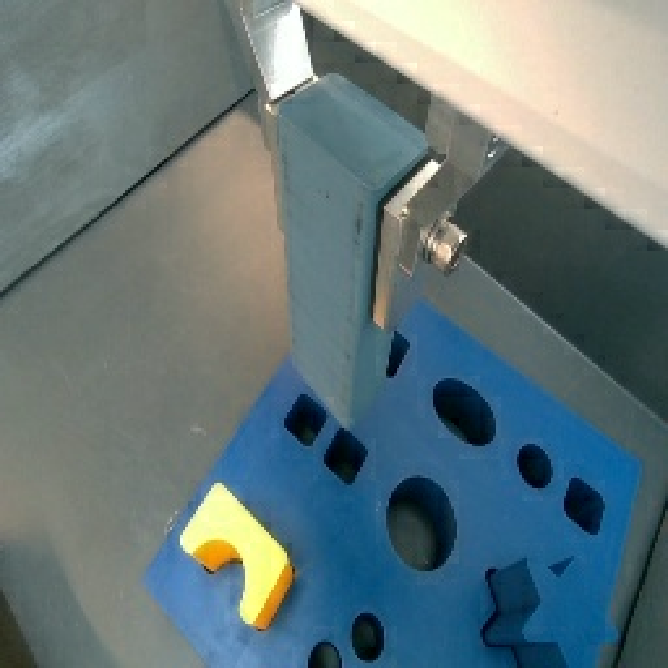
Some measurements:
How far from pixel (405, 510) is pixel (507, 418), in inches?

3.5 in

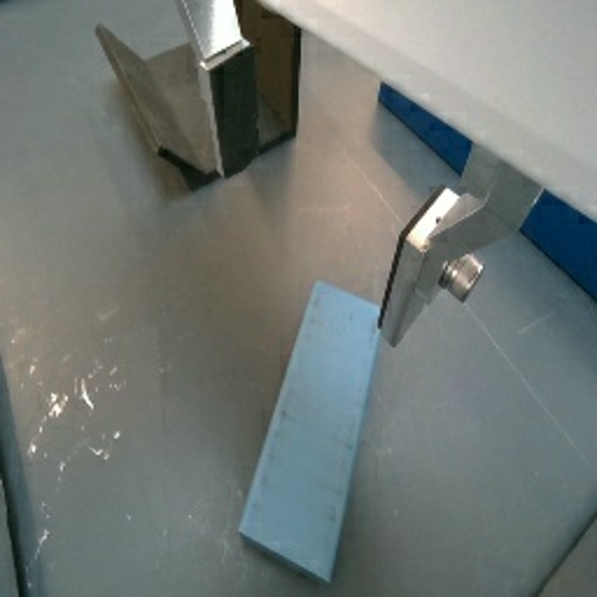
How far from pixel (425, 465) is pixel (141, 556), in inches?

5.5 in

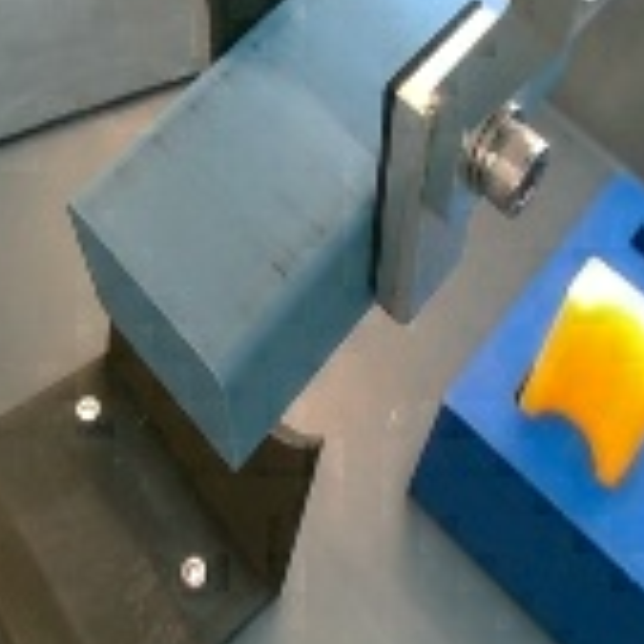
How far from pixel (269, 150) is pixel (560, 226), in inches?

16.9 in

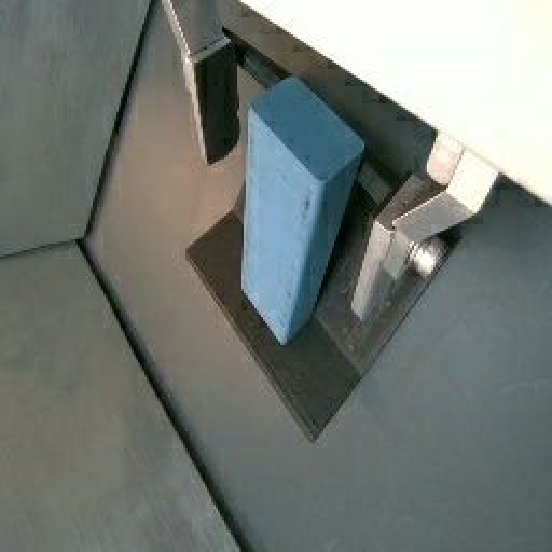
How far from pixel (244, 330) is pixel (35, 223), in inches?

10.5 in

